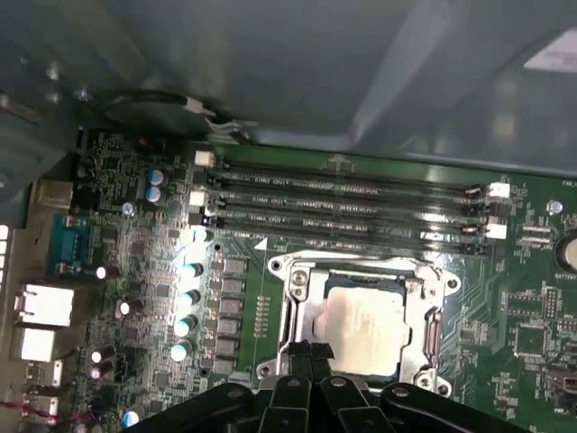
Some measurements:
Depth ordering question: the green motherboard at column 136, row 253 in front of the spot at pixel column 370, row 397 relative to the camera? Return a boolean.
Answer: false
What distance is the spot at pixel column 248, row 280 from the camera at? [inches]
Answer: 7.6 inches
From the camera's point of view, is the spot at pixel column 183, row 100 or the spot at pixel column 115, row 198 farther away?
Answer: the spot at pixel column 115, row 198
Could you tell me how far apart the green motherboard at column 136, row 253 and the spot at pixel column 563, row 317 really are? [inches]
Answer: 9.2 inches
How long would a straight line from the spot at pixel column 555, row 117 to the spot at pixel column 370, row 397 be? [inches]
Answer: 4.4 inches
